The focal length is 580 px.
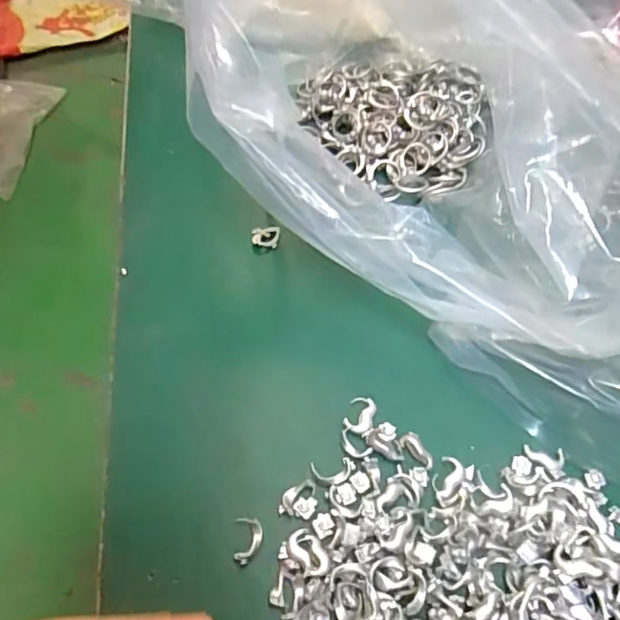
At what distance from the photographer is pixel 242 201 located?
1.179 ft

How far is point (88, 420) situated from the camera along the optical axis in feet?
3.222

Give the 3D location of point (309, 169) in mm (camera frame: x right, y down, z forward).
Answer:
(0, -62, 256)

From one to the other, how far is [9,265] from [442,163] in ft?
3.460

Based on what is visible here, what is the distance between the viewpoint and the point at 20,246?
117.9 cm

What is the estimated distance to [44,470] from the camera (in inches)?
36.79

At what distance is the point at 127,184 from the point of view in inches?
14.43

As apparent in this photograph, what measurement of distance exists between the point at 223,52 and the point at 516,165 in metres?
0.130

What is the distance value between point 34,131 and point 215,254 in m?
1.212

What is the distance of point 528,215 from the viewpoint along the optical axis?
24.7 cm

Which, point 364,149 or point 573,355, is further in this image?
point 364,149

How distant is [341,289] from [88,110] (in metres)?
1.229

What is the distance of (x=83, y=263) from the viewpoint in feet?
3.682

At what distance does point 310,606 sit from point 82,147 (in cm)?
125.3

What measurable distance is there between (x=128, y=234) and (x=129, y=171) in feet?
0.151

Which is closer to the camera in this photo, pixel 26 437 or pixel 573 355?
pixel 573 355

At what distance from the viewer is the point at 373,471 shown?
0.917 feet

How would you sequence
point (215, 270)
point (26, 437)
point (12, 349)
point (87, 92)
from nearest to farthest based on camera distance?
point (215, 270) → point (26, 437) → point (12, 349) → point (87, 92)

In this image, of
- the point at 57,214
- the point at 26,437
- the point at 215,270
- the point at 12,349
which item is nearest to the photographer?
the point at 215,270

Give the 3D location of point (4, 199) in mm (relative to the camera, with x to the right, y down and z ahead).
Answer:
(-662, -239, 1254)

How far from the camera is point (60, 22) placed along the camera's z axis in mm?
1486

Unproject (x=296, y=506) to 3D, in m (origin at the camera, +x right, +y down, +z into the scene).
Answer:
(-0.007, 0.091, 0.269)

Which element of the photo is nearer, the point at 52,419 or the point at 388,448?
the point at 388,448
